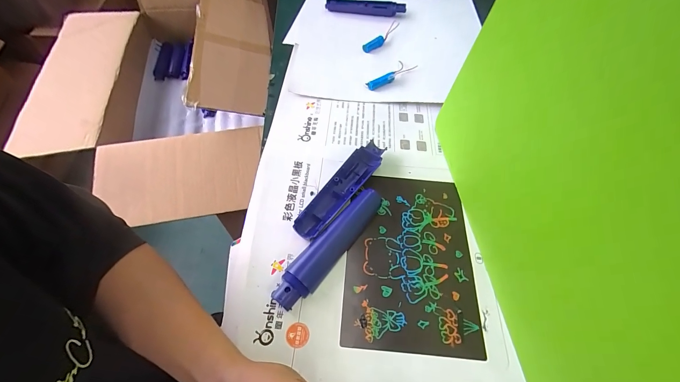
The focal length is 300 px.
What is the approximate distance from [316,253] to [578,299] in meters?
0.527

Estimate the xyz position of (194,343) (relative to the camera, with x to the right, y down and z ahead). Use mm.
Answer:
(-127, 133, 266)

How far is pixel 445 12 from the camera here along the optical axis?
61.3 centimetres

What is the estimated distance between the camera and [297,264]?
32.4 centimetres

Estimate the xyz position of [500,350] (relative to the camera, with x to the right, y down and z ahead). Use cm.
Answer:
(15.9, 15.8, 30.2)

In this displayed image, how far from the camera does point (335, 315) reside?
317 millimetres

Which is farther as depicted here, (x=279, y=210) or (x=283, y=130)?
(x=283, y=130)

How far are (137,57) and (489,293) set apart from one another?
976 mm

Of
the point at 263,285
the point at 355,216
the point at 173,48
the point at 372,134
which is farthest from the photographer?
the point at 173,48

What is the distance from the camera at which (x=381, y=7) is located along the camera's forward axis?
59.1 cm

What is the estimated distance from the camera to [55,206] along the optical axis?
0.250 m

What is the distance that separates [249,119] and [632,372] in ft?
2.942

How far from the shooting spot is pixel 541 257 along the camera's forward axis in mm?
563

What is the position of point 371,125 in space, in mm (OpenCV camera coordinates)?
(48, -99, 462)

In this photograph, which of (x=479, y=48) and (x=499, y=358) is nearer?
(x=499, y=358)

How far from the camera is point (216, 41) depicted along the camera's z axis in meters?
0.690

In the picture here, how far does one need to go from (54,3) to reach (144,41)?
45.6cm

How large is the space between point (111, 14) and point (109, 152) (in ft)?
1.459

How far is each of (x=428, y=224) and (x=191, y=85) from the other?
51.5cm

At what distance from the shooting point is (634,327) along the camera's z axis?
52.1cm

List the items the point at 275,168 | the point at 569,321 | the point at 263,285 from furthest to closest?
1. the point at 569,321
2. the point at 275,168
3. the point at 263,285

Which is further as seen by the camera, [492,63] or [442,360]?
[492,63]

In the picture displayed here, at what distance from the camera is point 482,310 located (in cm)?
32.2
